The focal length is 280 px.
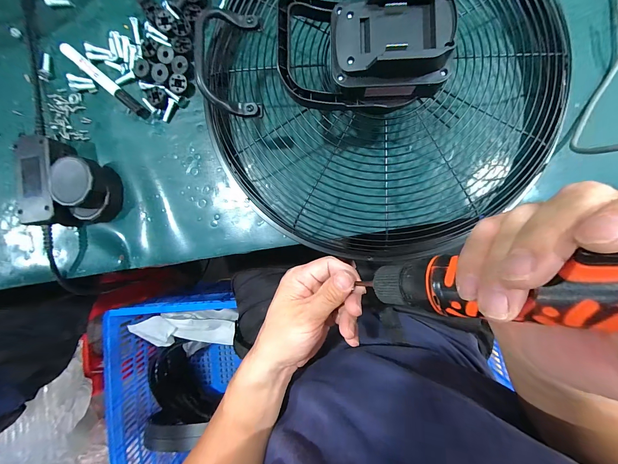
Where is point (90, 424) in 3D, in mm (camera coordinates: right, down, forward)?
(-831, 734, 1055)

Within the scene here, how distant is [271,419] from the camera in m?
0.304

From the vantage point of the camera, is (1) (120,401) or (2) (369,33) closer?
(2) (369,33)

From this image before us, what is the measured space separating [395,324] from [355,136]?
0.262 m

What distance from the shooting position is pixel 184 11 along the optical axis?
0.384 metres

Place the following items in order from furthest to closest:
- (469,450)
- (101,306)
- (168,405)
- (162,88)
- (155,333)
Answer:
1. (168,405)
2. (101,306)
3. (155,333)
4. (162,88)
5. (469,450)

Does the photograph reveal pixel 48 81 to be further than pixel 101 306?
No

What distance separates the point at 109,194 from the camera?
37.5 cm

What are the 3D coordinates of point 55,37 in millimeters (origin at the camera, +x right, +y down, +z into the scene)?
(-379, -291, 415)

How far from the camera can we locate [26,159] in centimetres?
38.5

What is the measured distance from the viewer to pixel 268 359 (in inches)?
11.05

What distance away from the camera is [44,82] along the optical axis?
418mm

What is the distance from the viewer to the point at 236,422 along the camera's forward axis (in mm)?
290

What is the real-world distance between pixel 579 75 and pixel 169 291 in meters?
1.216

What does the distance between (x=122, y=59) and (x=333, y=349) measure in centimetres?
50.3

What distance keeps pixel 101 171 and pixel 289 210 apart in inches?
10.35

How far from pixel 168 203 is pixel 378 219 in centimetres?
28.6

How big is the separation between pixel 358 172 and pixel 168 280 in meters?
0.932

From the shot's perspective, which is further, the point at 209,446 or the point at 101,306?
the point at 101,306

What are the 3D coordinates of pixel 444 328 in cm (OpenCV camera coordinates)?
(19.5, 13.9, 39.9)

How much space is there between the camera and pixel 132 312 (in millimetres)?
741

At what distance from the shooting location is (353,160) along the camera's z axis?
1.286ft

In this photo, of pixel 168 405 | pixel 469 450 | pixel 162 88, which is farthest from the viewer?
pixel 168 405
